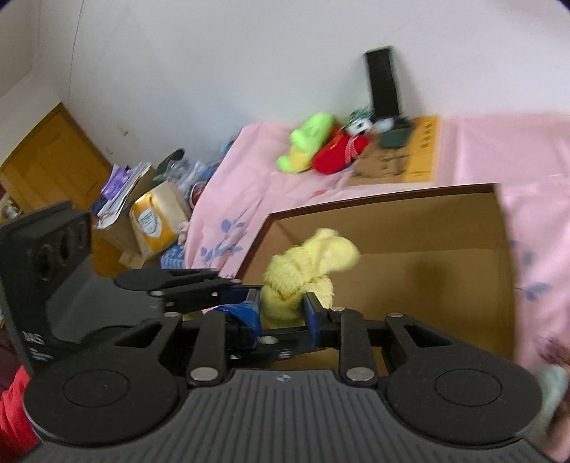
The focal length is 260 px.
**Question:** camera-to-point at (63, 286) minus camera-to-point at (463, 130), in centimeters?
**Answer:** -31.1

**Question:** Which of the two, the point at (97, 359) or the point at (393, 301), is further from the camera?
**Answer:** point at (393, 301)

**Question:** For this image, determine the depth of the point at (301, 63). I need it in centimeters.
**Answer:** 57.7

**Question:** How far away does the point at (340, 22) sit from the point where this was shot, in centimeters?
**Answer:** 44.0

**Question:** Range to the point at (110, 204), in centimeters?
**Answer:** 94.8

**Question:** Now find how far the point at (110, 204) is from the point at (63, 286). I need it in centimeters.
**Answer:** 103.3

